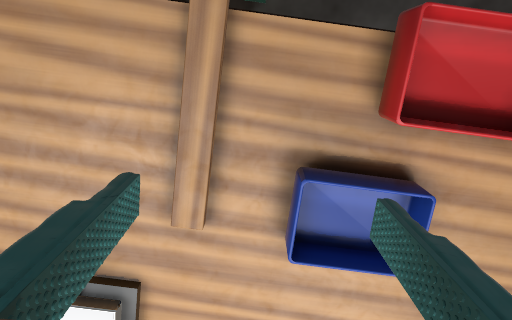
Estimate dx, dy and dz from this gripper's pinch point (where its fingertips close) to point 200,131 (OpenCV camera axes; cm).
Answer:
(-8.0, -6.6, 32.9)

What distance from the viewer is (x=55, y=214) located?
0.141 meters

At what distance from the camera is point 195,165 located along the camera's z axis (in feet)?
1.800

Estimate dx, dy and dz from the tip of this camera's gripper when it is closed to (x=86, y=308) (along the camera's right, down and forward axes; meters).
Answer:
(-0.266, 0.207, 0.379)

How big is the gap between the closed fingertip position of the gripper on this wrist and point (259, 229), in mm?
408

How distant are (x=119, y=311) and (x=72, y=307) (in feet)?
0.231

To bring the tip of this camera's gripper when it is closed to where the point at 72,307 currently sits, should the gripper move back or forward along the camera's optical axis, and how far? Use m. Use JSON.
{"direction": "forward", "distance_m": 0.378}

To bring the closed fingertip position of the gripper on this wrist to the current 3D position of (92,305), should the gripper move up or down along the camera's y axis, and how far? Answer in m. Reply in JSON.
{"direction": "down", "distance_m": 0.204}

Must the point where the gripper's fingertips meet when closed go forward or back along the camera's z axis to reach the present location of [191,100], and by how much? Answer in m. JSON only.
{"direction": "forward", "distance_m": 0.319}

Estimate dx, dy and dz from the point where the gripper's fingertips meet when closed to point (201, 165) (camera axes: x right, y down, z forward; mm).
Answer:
(-81, -17, 342)

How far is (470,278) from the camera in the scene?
0.128 meters

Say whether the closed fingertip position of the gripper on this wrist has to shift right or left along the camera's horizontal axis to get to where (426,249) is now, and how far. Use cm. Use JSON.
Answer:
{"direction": "right", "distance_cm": 6.7}

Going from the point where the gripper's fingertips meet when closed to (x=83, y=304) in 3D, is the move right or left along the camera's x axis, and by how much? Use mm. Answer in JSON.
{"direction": "left", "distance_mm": 273}

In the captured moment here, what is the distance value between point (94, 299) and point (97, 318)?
0.103 feet

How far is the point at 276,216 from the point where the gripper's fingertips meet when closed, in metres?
0.399

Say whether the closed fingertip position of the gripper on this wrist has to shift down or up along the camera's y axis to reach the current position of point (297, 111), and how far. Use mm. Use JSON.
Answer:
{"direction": "up", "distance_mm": 98}

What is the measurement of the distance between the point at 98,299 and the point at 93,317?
0.028 m

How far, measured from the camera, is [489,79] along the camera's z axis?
538 millimetres

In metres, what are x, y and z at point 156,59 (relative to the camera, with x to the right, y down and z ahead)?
(-0.144, -0.145, 0.541)

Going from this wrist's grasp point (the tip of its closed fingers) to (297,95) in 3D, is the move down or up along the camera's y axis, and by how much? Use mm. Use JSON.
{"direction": "up", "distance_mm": 121}
